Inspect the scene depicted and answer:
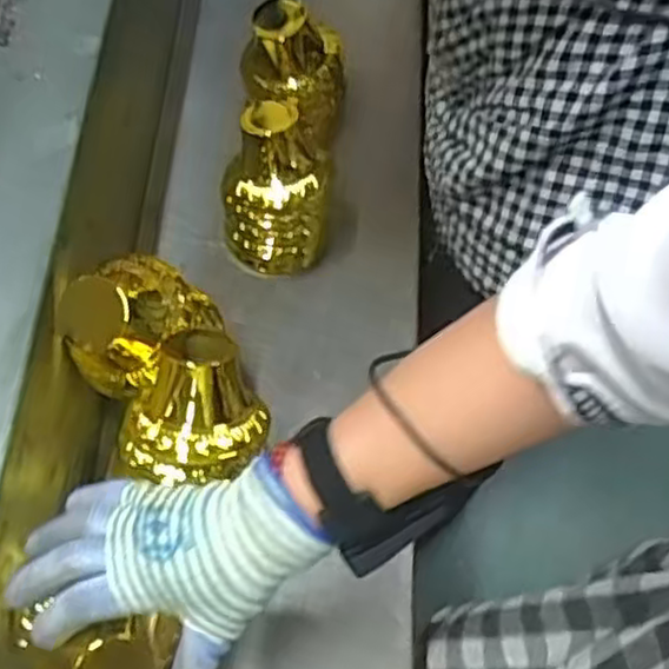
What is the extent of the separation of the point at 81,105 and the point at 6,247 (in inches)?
5.43

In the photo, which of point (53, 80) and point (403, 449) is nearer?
point (403, 449)

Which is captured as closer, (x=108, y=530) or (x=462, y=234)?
(x=108, y=530)

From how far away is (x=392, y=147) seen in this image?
2.936 feet

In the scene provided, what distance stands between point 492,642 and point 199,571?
30.3cm

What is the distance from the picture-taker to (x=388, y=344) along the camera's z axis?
2.577 feet

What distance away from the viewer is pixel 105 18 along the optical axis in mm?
706

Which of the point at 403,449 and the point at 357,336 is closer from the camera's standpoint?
the point at 403,449

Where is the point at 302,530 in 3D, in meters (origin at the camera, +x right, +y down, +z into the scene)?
(-0.017, 0.104, 0.447)

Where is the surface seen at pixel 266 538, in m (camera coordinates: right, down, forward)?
(-0.036, 0.109, 0.450)

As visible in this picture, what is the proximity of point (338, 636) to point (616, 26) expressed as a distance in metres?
0.49

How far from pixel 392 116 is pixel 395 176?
7.7 centimetres

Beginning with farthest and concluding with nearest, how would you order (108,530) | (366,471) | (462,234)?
(462,234), (108,530), (366,471)

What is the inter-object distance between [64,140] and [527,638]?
506mm

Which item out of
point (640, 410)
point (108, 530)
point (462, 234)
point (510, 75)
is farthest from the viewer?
point (462, 234)

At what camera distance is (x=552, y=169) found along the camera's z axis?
2.158 ft

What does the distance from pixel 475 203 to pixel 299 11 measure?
234mm

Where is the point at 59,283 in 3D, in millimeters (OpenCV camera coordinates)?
(-192, -35, 597)

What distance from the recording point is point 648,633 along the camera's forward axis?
483 mm

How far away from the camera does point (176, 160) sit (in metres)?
0.87

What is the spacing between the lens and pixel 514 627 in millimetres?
643

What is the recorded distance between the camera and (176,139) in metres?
0.88

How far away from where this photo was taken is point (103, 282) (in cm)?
57.1
